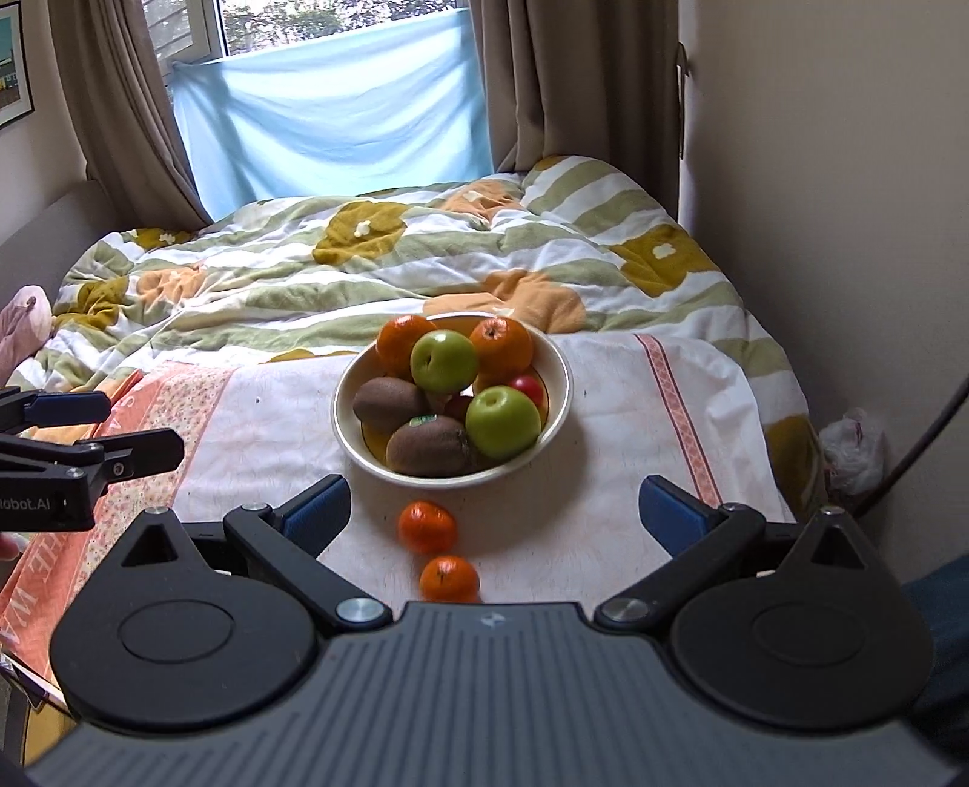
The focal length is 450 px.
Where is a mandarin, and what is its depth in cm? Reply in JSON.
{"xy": [398, 334], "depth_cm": 39.0}
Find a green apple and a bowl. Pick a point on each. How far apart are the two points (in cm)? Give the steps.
Green apple: at (502, 422), depth: about 31.2 cm
Bowl: at (550, 362), depth: about 39.3 cm
Difference in the image plane: about 6.1 cm
Depth difference = 39.3 - 31.2 = 8.1 cm
Distance = sqrt(difference in the image plane^2 + depth difference^2) = sqrt(6.1^2 + 8.1^2) = 10.1 cm
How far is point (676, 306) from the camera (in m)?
0.75
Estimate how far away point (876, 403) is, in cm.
59.2
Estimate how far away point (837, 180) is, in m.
0.61
